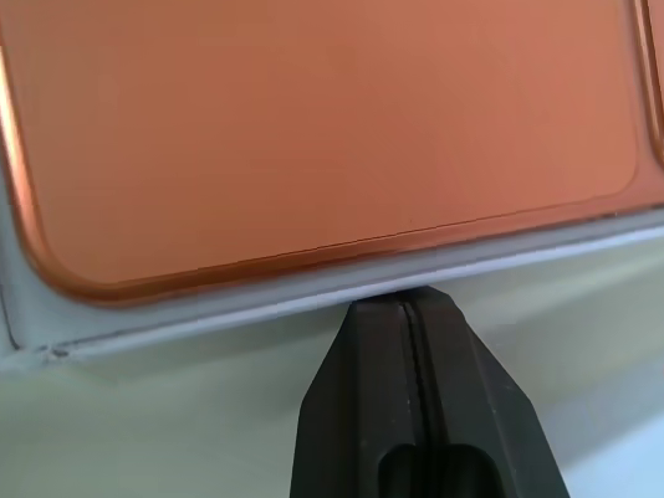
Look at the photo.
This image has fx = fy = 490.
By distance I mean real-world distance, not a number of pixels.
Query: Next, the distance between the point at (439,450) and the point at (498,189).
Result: The estimated distance from the point at (498,189) to the point at (439,450) is 5.0 cm.
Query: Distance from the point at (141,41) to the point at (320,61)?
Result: Measured point to point, the point at (320,61) and the point at (141,41) are 2.7 cm apart.
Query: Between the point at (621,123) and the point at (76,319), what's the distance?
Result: The segment joining the point at (621,123) and the point at (76,319) has a length of 10.6 cm.
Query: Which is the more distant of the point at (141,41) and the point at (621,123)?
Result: In this photo, of the point at (141,41) and the point at (621,123), the more distant one is the point at (621,123).
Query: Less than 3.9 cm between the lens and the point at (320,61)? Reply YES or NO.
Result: NO.
